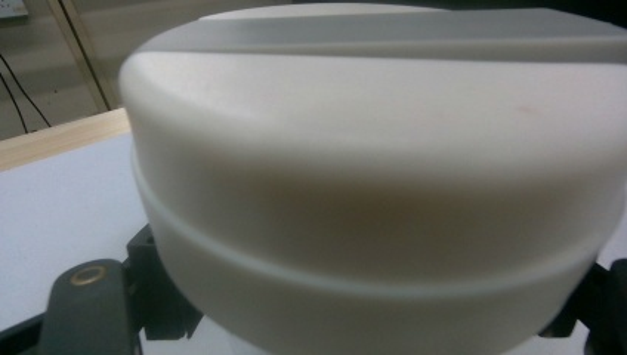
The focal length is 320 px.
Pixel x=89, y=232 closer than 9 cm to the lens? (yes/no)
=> no
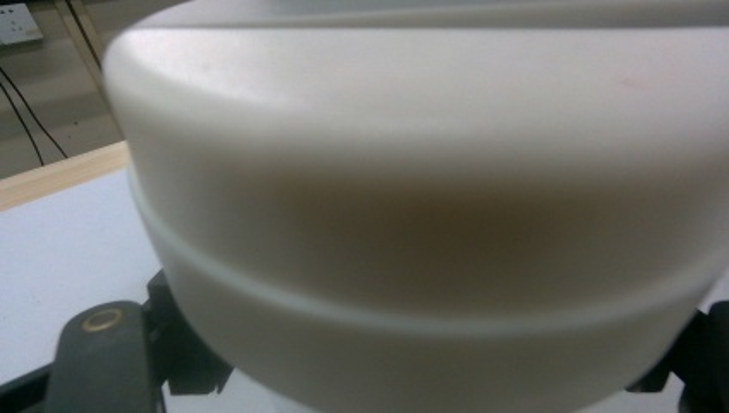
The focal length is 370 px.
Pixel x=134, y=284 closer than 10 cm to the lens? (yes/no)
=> no
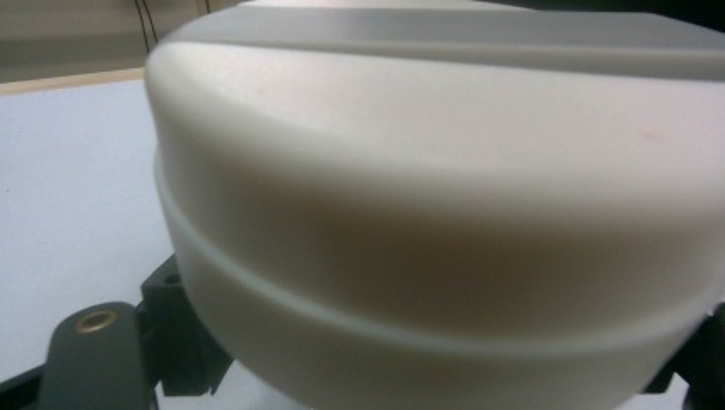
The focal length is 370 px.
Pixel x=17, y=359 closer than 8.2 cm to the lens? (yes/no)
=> no
